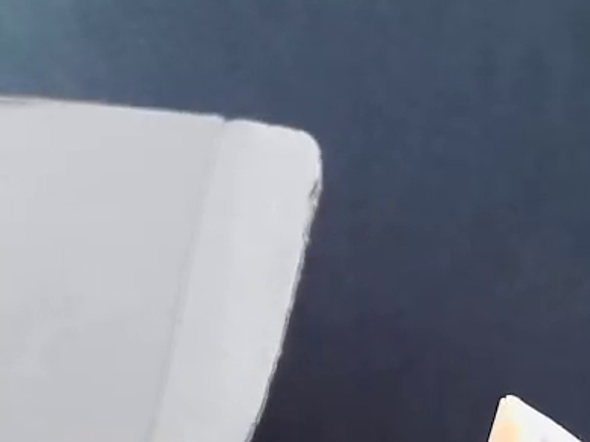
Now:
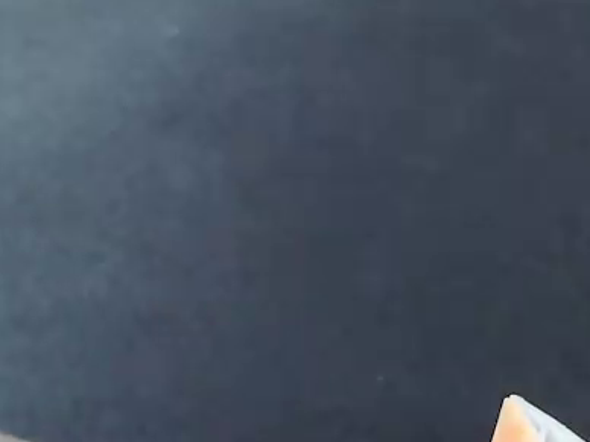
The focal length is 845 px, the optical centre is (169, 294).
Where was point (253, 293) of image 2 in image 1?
hidden
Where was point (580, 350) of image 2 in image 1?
[494, 229]
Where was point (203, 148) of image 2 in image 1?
out of view
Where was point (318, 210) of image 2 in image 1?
[175, 52]
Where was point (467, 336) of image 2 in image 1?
[352, 209]
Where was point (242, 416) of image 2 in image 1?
hidden
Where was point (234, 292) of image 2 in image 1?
hidden
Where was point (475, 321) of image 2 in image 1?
[362, 190]
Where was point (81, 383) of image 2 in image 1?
out of view
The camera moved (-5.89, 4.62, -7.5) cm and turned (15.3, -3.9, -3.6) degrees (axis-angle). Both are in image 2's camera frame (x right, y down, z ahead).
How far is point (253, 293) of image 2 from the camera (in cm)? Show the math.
Match in image 1: hidden, so can't triangulate
Depth ≈ 51.0 cm
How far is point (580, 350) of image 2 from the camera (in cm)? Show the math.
Match in image 1: (494, 229)
Lens distortion: too large to triangulate
Depth ≈ 43.7 cm
